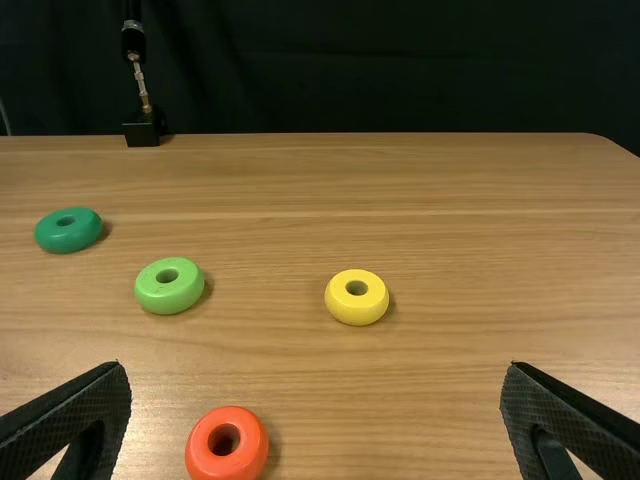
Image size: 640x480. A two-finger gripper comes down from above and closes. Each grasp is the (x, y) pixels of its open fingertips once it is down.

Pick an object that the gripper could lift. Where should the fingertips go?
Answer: [[124, 306], [216, 278]]

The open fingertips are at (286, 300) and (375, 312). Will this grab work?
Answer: No

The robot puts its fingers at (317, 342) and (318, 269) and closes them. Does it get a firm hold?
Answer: No

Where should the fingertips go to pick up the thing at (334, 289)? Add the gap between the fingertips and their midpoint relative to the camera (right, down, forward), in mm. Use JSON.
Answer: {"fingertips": [[312, 299], [400, 309]], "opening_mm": 69, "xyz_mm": [33, 49, 304]}

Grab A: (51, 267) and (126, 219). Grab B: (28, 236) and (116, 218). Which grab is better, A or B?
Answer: B

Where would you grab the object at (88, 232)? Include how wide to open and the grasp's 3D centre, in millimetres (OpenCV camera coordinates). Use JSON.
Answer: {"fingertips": [[26, 250], [113, 221]], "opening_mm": 79, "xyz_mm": [-237, -6, 378]}

